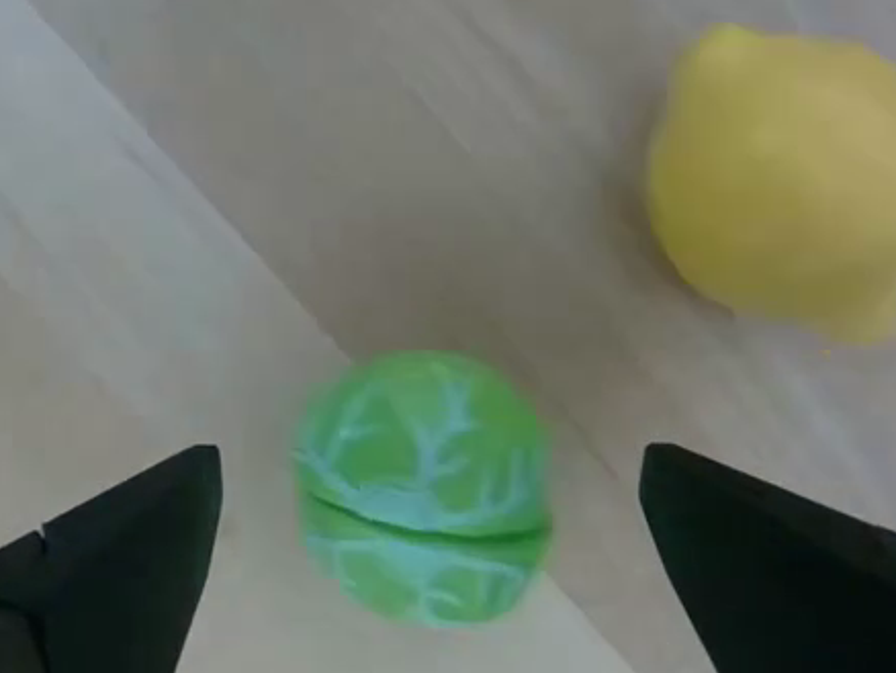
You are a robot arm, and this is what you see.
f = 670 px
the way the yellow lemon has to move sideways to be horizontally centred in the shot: left.
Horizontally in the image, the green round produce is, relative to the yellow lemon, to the left.
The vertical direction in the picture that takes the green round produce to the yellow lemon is up.
